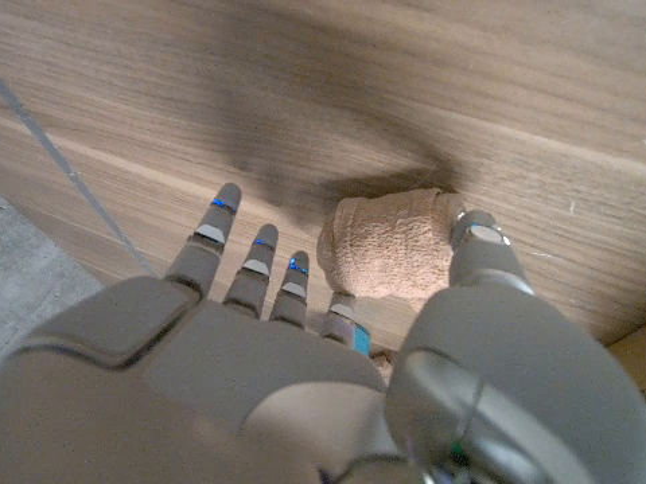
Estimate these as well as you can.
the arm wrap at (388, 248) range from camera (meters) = 0.143
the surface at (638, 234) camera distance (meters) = 0.153
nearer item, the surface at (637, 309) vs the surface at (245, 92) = surface at (245, 92)
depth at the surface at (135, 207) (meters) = 0.302
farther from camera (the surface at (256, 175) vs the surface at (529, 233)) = surface at (256, 175)
